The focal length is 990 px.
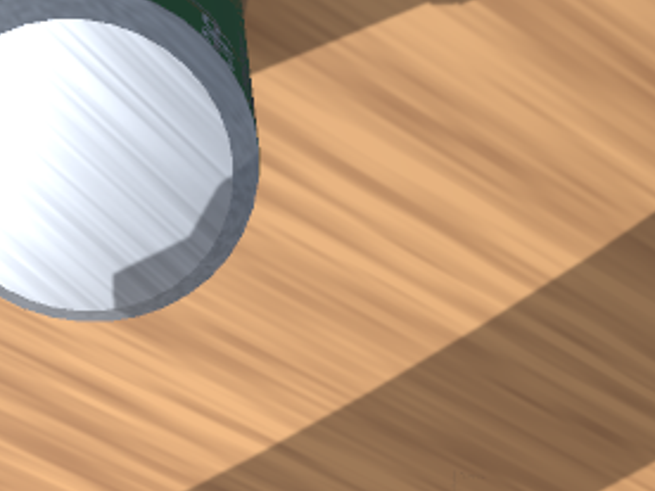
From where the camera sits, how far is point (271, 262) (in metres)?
0.30

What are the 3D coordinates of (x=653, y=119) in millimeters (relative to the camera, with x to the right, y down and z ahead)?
(93, -36, 294)

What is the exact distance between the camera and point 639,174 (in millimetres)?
300

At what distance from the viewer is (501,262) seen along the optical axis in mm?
307

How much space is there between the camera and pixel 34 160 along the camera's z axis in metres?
0.14

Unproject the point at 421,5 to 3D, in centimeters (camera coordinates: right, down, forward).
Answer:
(2.5, -6.5, 27.4)

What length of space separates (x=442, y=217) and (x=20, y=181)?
17.5 centimetres

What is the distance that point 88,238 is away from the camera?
0.15 metres

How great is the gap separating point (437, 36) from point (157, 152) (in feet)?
0.49

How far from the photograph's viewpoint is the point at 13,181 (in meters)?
0.14

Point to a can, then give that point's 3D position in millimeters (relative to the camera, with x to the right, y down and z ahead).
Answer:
[93,124], at (-34, -17, 142)

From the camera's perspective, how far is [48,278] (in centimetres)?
15.0

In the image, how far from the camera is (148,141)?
143 millimetres
